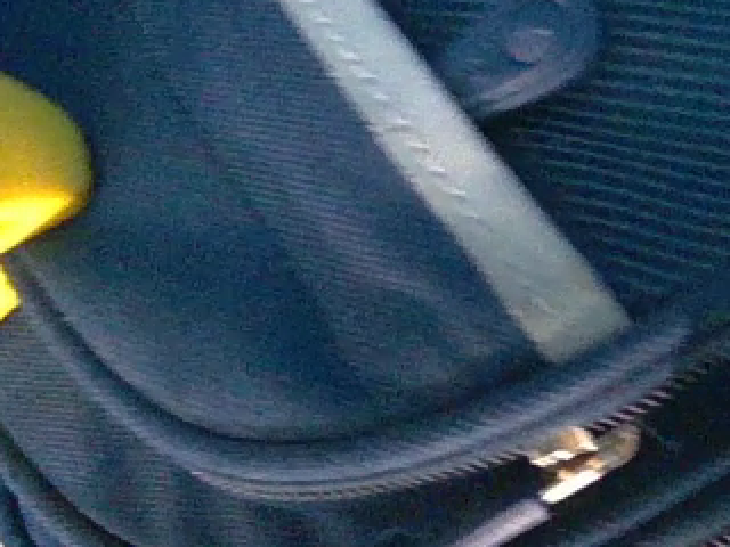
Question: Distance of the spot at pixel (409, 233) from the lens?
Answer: The distance between the camera and the spot at pixel (409, 233) comes out to 0.101 m.

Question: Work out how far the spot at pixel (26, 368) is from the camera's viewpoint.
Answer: The photo places the spot at pixel (26, 368) at a depth of 0.143 m.

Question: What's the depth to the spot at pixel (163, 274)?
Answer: The spot at pixel (163, 274) sits 0.121 m from the camera.

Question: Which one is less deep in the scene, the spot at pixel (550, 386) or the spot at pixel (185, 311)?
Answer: Measured from the camera, the closer of the spot at pixel (550, 386) and the spot at pixel (185, 311) is the spot at pixel (550, 386).

